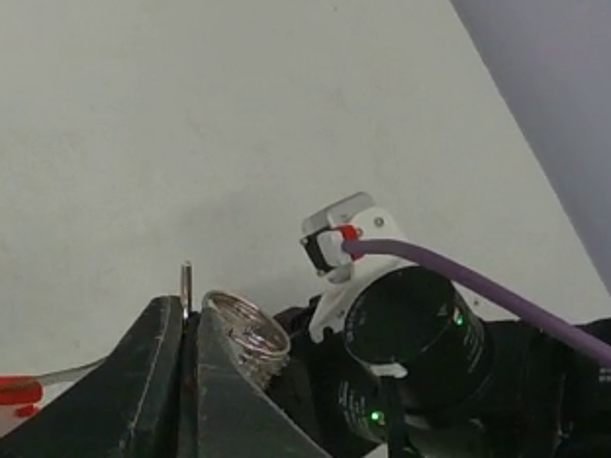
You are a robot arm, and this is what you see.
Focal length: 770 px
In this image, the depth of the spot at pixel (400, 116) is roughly 768 millimetres.
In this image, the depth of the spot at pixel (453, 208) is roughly 759 millimetres.
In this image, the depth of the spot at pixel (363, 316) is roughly 380 millimetres.
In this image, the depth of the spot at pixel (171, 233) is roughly 569 millimetres.
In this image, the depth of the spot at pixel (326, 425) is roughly 445 millimetres.
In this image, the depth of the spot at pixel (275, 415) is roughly 91 millimetres.
